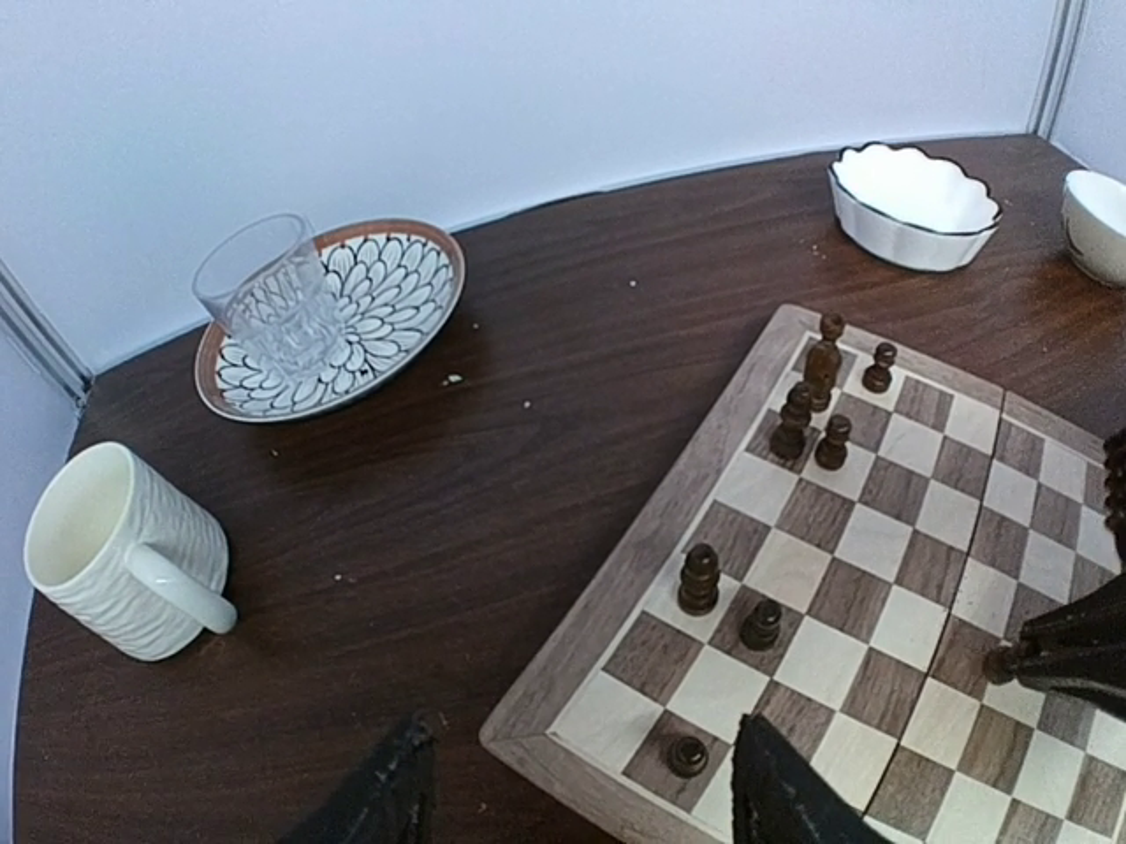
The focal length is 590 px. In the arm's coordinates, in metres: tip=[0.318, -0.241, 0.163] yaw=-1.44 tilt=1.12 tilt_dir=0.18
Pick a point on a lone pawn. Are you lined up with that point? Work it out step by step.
Lone pawn: pixel (687, 756)
Where the gripper would land if lowered straight down: (621, 800)
Offset right in the picture ≈ 0.024 m
Offset up in the picture ≈ 0.015 m
Picture right, in the arm's axes = (cos(yaw), sin(yaw)) = (cos(-1.44), sin(-1.44)) = (0.130, -0.991)
Picture up, in the arm's axes = (-sin(yaw), cos(yaw)) = (0.991, 0.130)
Move = offset right × picture right + offset up × picture up = 0.024 × (0.130, -0.991) + 0.015 × (0.991, 0.130) = (0.018, -0.022) m
Goal = tip + move = (0.318, -0.241) + (0.018, -0.022) = (0.336, -0.263) m
Distance to move = √(0.018² + (-0.022)²) = 0.028 m
Lined up (within 0.02 m)? 0.028 ≥ 0.02, so no
